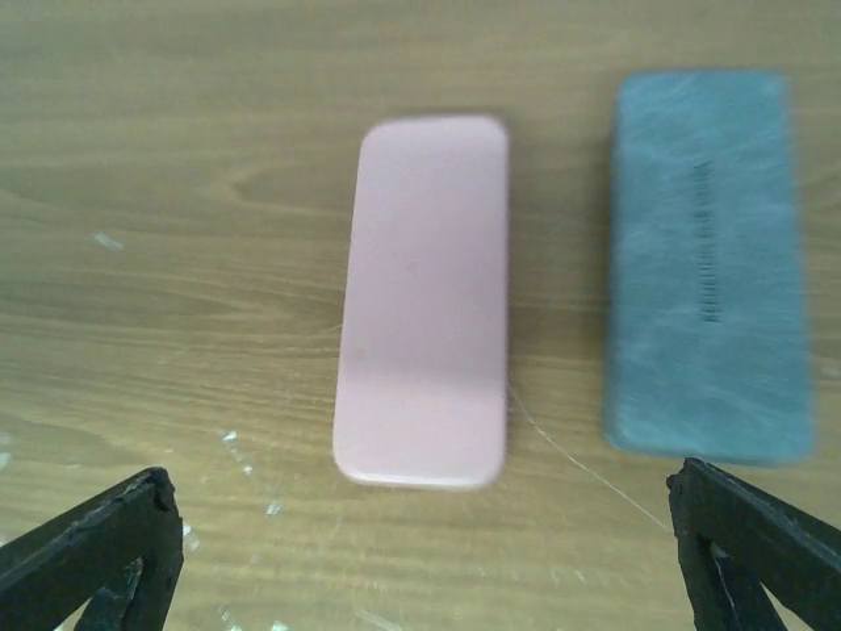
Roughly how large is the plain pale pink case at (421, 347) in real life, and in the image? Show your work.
True size: about 16.1 cm
Endpoints: (418, 486), (426, 118)
Size in the image = sqrt((426 - 418)^2 + (486 - 118)^2) = 368 px
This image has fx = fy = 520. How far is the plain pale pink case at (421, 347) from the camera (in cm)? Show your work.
Distance from the camera = focal length * true size / size in the image = 520 * 16.1 / 368 = 22.8 cm
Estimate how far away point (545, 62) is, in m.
0.270
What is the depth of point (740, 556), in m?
0.074
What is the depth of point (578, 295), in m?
0.234
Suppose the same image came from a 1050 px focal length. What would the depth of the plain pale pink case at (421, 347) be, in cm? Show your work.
Distance from the camera = focal length * true size / size in the image = 1050 * 16.1 / 368 = 45.9 cm
